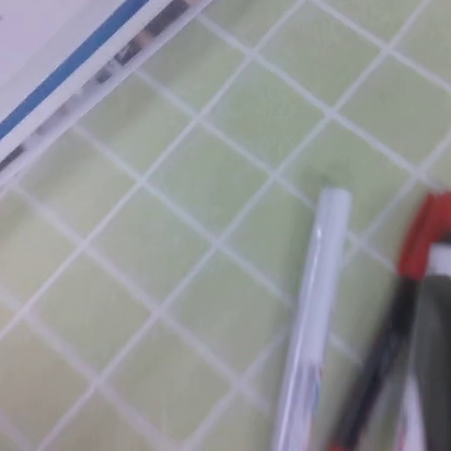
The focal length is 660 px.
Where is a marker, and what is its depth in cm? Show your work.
Location: (325, 249)
Edge pixels: (296, 317), (329, 323)
Size in the image = sqrt((329 - 296)^2 + (323 - 317)^2) = 34 px
Actual size ≈ 1.4 cm
Depth = focal length * actual size / size in the image = 660 * 1.4 / 34 = 27.2 cm
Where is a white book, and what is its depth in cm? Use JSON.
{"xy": [26, 19], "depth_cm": 29.3}
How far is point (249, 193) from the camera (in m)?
0.295
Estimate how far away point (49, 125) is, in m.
0.314
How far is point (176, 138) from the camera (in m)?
0.307
